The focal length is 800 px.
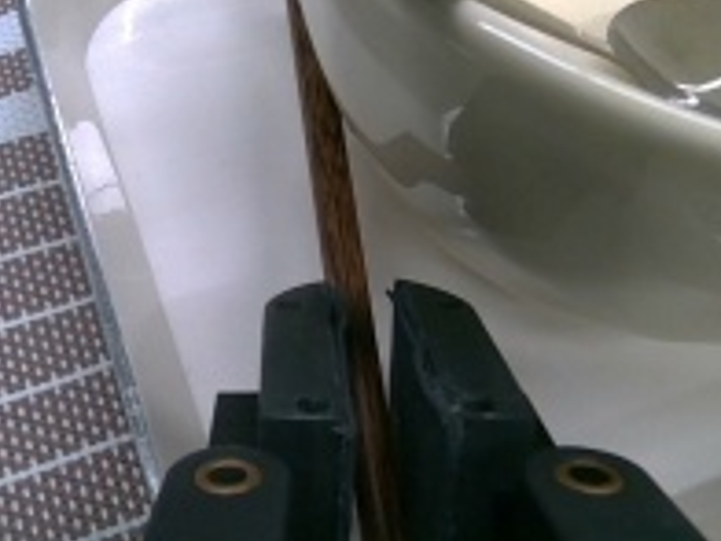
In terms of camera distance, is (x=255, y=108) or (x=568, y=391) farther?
(x=255, y=108)

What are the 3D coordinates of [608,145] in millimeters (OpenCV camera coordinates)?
(21, -11, 71)

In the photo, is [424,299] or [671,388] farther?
[671,388]

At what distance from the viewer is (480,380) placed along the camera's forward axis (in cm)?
7.8

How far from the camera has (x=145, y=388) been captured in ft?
0.391

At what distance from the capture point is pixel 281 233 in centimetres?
13.7

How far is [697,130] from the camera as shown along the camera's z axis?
0.066 meters

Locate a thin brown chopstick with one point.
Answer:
(329, 156)

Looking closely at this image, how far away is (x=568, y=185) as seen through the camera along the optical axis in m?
0.079

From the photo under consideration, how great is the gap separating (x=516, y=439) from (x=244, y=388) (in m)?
0.058

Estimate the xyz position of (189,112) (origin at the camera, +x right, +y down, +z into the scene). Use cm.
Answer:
(-3.2, -3.0, 14.9)

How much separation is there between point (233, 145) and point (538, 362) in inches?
2.60

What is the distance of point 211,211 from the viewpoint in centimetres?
13.8

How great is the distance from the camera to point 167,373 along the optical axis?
121 millimetres

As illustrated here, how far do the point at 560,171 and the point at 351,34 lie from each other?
0.090 ft

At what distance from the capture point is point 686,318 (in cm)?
10.1

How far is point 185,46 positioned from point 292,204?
0.144 feet

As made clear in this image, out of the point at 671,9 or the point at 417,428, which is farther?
the point at 671,9
